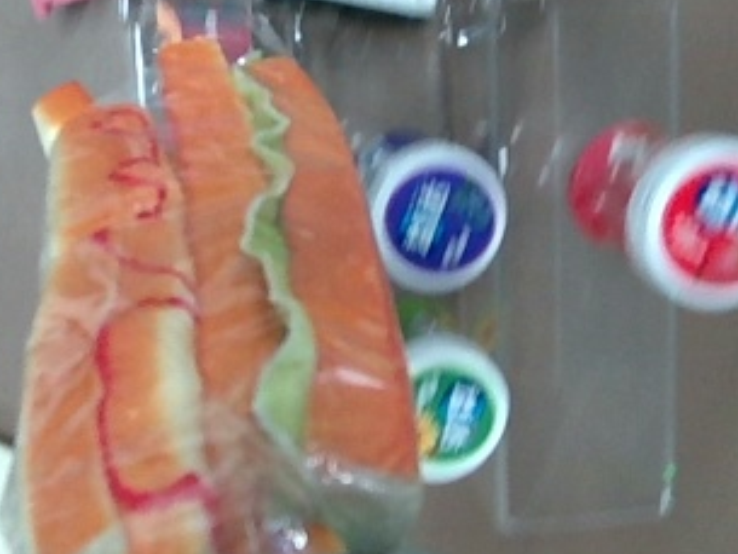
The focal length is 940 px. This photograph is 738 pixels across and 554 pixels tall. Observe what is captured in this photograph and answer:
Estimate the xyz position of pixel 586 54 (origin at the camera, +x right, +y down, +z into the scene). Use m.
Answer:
(0.123, -0.127, 0.526)

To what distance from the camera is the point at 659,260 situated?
32.0cm

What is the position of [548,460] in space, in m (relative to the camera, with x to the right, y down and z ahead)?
(0.109, 0.111, 0.593)

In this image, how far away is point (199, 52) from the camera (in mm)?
153

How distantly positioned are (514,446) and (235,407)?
496mm

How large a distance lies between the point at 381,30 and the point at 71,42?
16.8 centimetres

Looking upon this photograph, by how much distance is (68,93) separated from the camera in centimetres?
15.3

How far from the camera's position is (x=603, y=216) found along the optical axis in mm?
362

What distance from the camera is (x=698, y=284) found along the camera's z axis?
12.70 inches

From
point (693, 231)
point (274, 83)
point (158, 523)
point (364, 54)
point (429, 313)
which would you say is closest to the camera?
point (158, 523)

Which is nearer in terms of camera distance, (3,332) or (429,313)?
(429,313)

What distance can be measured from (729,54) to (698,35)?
0.074 feet

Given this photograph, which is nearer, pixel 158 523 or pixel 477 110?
pixel 158 523

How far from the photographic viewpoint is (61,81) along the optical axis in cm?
49.3

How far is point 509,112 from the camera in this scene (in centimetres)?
52.6

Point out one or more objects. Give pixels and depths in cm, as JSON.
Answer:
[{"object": "held sandwich", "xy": [214, 320], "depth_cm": 11.7}]

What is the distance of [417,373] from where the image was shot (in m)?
0.380

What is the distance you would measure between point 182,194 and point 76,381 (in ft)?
0.105
